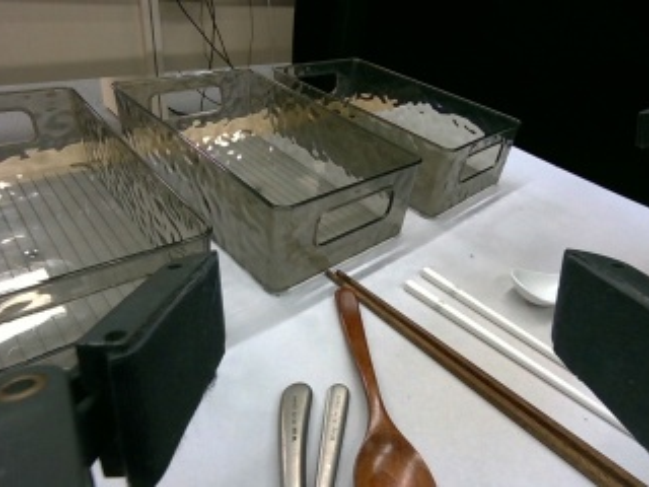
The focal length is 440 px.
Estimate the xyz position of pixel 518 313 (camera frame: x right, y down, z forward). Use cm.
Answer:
(15.4, 5.6, 34.0)

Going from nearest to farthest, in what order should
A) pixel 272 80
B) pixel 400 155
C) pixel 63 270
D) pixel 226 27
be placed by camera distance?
pixel 63 270
pixel 400 155
pixel 272 80
pixel 226 27

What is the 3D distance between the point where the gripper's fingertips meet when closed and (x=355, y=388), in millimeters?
178

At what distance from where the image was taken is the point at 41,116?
0.399 m

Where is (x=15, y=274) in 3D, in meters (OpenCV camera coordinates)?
(-0.209, 0.021, 0.312)

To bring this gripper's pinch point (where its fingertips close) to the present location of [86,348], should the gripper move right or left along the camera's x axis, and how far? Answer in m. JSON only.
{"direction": "left", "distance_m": 0.050}

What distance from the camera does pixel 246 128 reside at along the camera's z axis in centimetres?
53.9

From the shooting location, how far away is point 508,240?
0.423 m

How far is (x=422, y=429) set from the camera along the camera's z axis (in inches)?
9.92

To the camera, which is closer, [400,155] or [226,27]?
[400,155]

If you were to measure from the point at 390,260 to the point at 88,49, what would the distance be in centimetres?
146.6

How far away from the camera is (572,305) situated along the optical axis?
3.44 inches

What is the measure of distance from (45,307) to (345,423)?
163 millimetres

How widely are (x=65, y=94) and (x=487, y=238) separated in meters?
0.406

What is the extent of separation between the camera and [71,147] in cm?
42.6

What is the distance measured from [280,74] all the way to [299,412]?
0.412m

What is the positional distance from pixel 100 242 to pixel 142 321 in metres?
0.317

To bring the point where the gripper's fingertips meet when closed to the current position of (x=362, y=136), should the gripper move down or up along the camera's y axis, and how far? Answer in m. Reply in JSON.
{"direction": "up", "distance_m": 0.107}

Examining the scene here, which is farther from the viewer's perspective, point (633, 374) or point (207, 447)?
point (207, 447)

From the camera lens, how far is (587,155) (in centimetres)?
110.6

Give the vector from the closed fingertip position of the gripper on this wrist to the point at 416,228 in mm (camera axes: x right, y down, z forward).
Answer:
(73, -22, 310)

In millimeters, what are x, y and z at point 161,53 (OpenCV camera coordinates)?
(-568, -665, 1578)

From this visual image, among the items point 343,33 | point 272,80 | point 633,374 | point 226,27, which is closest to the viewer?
point 633,374

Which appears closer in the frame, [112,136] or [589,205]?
[112,136]

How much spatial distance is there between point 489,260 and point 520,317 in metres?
0.071

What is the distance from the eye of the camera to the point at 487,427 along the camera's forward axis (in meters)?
0.257

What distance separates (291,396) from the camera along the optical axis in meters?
0.254
